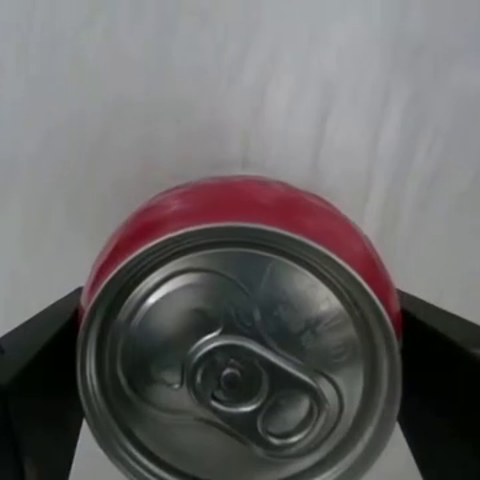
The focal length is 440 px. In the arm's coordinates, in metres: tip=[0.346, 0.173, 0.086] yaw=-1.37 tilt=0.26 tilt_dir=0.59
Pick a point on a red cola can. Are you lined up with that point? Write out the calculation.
Red cola can: pixel (238, 352)
Spot straight below the gripper: (229, 312)
Offset right in the picture ≈ 0.002 m
Offset up in the picture ≈ 0.003 m
Picture right, in the arm's axes = (cos(yaw), sin(yaw)) = (cos(-1.37), sin(-1.37)) = (0.199, -0.980)
Picture up, in the arm's axes = (-sin(yaw), cos(yaw)) = (0.980, 0.199)
Move = offset right × picture right + offset up × picture up = 0.002 × (0.199, -0.980) + 0.003 × (0.980, 0.199) = (0.003, -0.001) m
New position = tip + move = (0.346, 0.173) + (0.003, -0.001) = (0.349, 0.172) m
Length of the move = √(0.003² + (-0.001)²) = 0.003 m
Lined up (within 0.02 m)? 0.003 < 0.02, so yes
